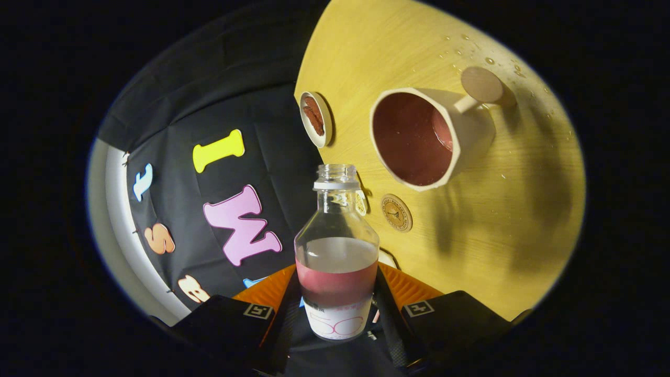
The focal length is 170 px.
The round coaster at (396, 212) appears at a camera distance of 37.7 cm.
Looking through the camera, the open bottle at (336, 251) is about 9.9 cm away.
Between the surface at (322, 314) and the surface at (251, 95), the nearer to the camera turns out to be the surface at (322, 314).
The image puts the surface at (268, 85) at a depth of 70.4 cm.
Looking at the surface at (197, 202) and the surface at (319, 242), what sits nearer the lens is the surface at (319, 242).
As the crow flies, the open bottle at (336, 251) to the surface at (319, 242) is 1.3 cm.
